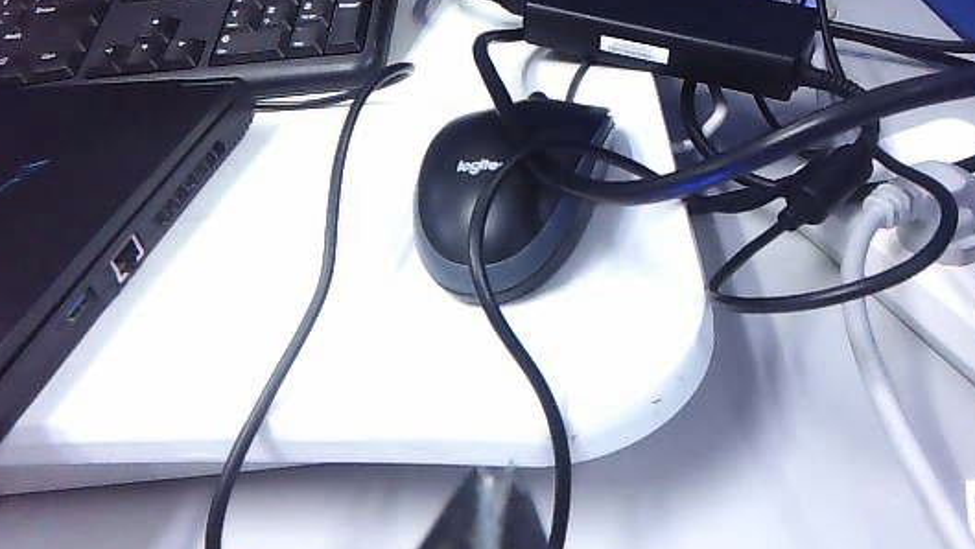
How far are the pincers' tips from the mouse? Answer: 16.0 centimetres
Align with the power adapter: left or right? Answer: right
What forward distance along the approach axis separates the fingertips from the power adapter? Answer: 29.0 centimetres
